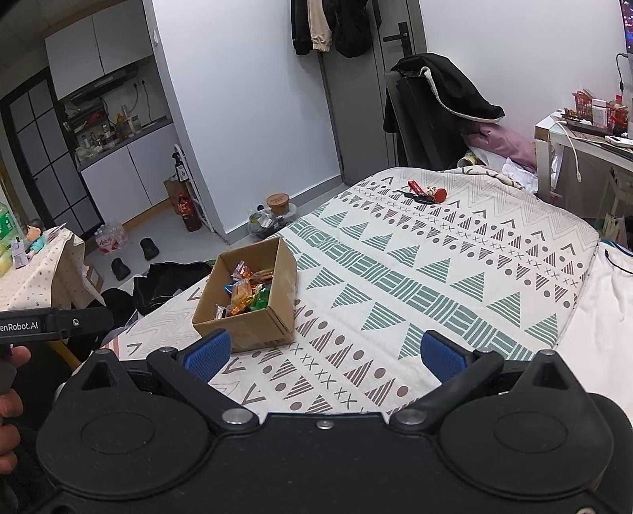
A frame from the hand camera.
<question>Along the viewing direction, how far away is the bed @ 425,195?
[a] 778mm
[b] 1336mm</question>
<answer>a</answer>
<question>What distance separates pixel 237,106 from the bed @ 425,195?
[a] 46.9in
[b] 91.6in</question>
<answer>a</answer>
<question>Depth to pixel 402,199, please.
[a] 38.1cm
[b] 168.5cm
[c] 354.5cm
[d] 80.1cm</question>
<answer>d</answer>
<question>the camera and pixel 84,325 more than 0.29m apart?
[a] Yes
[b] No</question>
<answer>b</answer>
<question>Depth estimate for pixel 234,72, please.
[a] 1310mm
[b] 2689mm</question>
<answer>a</answer>
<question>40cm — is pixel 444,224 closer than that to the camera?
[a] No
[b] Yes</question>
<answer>a</answer>
